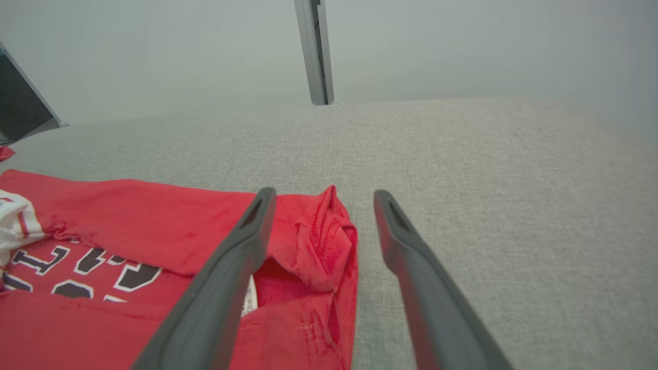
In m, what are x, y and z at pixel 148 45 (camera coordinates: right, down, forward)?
(-0.472, -0.362, 0.650)

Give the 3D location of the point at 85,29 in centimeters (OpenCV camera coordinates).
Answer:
(-65.5, -41.7, 64.5)

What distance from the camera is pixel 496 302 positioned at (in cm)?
13.8

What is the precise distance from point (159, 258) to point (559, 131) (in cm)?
38.8

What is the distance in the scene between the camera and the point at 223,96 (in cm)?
71.3

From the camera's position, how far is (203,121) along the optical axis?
383 millimetres

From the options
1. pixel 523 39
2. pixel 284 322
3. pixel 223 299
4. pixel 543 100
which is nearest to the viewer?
pixel 223 299

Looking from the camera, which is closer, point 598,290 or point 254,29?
point 598,290

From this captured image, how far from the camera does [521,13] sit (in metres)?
0.477

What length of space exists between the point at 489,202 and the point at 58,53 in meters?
1.134

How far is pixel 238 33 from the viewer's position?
1.957 ft

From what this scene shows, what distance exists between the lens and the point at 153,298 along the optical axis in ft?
0.518

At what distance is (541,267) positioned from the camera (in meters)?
0.148

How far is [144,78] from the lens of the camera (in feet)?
2.349

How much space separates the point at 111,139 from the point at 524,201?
0.519 metres

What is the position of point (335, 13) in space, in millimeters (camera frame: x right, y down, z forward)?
(19, -367, 537)

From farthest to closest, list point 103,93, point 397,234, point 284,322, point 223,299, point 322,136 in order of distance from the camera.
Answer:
1. point 103,93
2. point 322,136
3. point 284,322
4. point 397,234
5. point 223,299

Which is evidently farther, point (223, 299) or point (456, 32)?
point (456, 32)

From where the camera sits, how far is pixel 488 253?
0.160m

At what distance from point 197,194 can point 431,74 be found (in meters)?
0.577

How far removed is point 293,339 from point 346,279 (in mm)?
44

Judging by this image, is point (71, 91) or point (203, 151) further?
point (71, 91)

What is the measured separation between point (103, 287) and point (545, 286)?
28.4 centimetres
